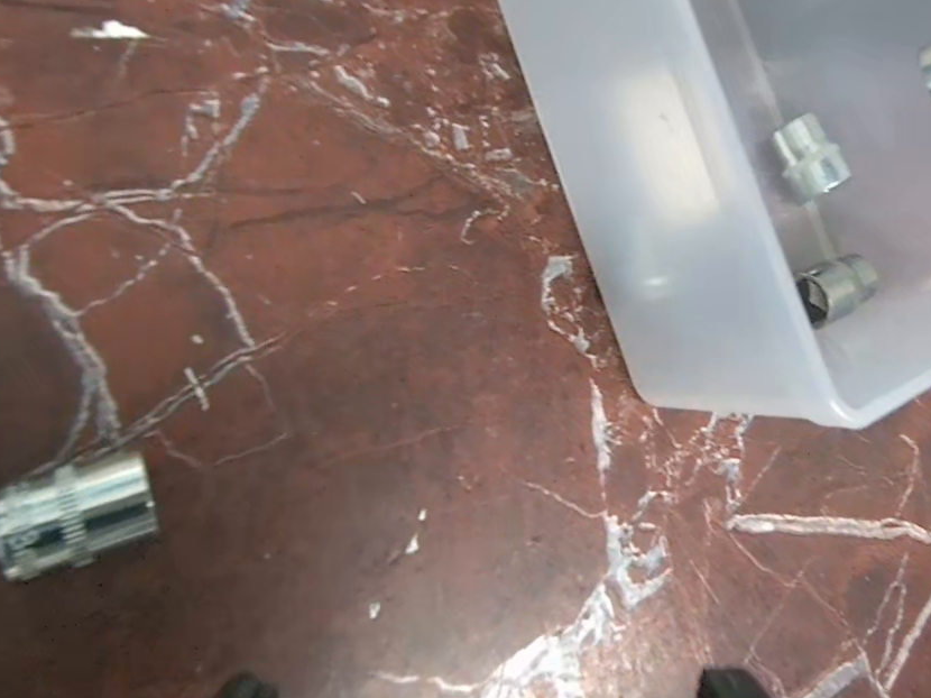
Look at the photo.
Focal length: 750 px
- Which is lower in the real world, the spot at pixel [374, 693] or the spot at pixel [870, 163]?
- The spot at pixel [374, 693].
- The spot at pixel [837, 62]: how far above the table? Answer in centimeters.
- ~2.4 centimetres.
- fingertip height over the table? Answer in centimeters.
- ~8.2 centimetres.
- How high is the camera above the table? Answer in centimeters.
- ~17.8 centimetres.
